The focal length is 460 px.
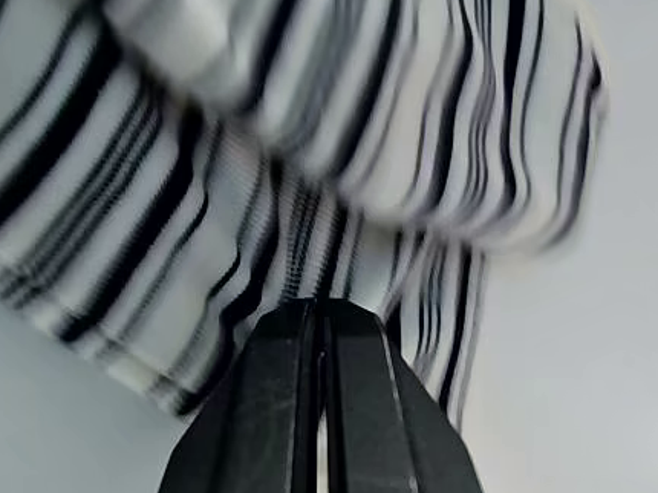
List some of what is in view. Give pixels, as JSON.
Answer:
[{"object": "T-shirt", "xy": [222, 71]}]

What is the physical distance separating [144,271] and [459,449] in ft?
0.198

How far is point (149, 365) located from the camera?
8.4 centimetres

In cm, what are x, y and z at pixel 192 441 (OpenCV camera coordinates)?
(-1.8, 2.6, 5.9)

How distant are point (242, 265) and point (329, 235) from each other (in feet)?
0.065

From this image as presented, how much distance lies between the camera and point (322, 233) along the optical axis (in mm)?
100

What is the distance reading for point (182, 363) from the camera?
87 mm

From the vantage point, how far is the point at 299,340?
7.1 centimetres

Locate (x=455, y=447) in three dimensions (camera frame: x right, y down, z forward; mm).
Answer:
(17, 27, 61)

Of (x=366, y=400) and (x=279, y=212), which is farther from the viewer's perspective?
(x=279, y=212)

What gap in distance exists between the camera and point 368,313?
0.271 ft

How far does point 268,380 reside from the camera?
0.065m

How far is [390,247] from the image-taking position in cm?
10.7

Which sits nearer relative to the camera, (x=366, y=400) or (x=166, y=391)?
(x=366, y=400)

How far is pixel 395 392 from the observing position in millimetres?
66

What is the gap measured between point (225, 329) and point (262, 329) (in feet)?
0.061

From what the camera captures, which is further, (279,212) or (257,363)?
(279,212)

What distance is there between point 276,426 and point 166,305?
36mm
